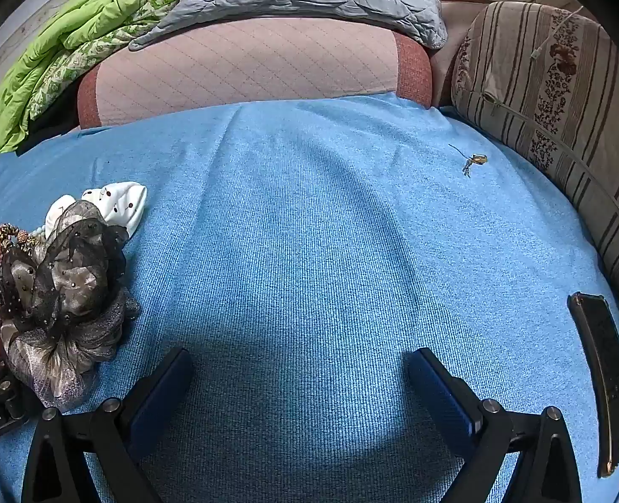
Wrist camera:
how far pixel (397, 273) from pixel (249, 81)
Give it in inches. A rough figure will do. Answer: roughly 18 inches
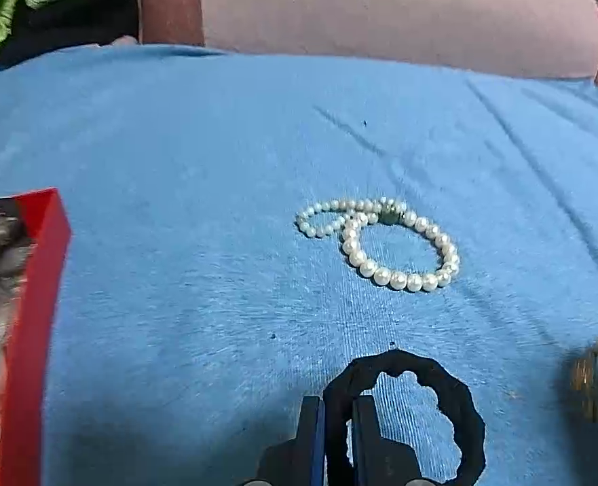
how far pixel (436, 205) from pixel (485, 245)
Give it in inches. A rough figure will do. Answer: roughly 2 inches
